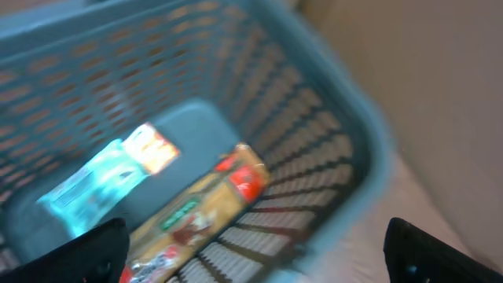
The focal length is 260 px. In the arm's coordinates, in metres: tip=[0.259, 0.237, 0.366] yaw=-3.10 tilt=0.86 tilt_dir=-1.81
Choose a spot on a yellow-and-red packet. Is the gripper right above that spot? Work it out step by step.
Yellow-and-red packet: at (203, 208)
Spot straight below the gripper: (185, 236)
Error right in the image ≈ 0.025 m
Error up in the image ≈ 0.041 m
Image right, in the arm's axes = (cos(yaw), sin(yaw)) = (cos(-3.10), sin(-3.10)) = (-0.999, -0.042)
Image up, in the arm's axes = (-sin(yaw), cos(yaw)) = (0.042, -0.999)
Move = error right × image right + error up × image up = 0.025 × (-0.999, -0.042) + 0.041 × (0.042, -0.999) = (-0.023, -0.042) m
Goal = tip + move = (0.259, 0.237) + (-0.023, -0.042) = (0.236, 0.195) m
Distance to move = √((-0.023)² + (-0.042)²) = 0.048 m
Lined up (within 0.02 m)? 0.048 ≥ 0.02, so no
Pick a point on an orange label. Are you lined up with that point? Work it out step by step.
Orange label: at (152, 148)
Spot straight below the gripper: (185, 236)
Error right in the image ≈ -0.064 m
Error up in the image ≈ 0.131 m
Image right, in the arm's axes = (cos(yaw), sin(yaw)) = (cos(-3.10), sin(-3.10)) = (-0.999, -0.042)
Image up, in the arm's axes = (-sin(yaw), cos(yaw)) = (0.042, -0.999)
Move = error right × image right + error up × image up = -0.064 × (-0.999, -0.042) + 0.131 × (0.042, -0.999) = (0.069, -0.128) m
Goal = tip + move = (0.259, 0.237) + (0.069, -0.128) = (0.328, 0.109) m
Distance to move = √(0.069² + (-0.128)²) = 0.145 m
Lined up (within 0.02 m)? 0.145 ≥ 0.02, so no
